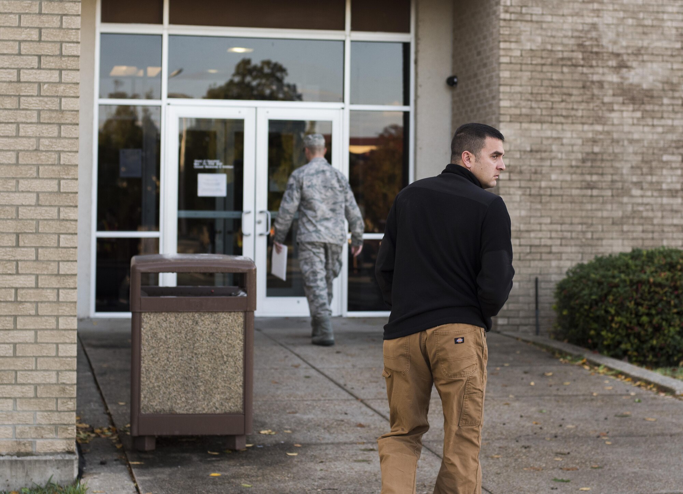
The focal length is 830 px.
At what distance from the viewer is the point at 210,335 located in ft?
15.9

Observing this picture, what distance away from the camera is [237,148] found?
10.6 meters

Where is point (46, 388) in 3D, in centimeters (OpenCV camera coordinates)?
(-154, 74, 432)

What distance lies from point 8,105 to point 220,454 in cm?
233

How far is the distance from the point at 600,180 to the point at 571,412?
4.35 metres

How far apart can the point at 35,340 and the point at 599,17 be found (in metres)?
7.76

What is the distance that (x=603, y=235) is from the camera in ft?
32.1

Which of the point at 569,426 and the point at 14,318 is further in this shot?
the point at 569,426

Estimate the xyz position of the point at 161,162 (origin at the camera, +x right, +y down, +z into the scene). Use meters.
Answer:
(-2.25, -1.06, 10.36)

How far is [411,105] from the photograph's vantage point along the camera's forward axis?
431 inches

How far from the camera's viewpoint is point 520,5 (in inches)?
376

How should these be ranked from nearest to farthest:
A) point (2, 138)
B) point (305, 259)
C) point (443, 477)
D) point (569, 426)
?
point (443, 477) → point (2, 138) → point (569, 426) → point (305, 259)

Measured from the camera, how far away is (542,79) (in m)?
9.62

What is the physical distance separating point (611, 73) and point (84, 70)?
6361mm

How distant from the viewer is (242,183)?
1058 cm

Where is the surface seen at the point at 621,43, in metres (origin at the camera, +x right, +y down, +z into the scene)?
(3.30, -2.40, 9.75)

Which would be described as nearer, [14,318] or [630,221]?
[14,318]

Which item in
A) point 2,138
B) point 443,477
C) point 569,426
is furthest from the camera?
point 569,426

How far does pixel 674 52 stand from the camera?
9.88 m

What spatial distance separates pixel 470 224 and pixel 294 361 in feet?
15.5

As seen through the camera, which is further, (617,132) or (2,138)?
(617,132)

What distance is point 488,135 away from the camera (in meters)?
3.55

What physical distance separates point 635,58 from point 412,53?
2799 millimetres
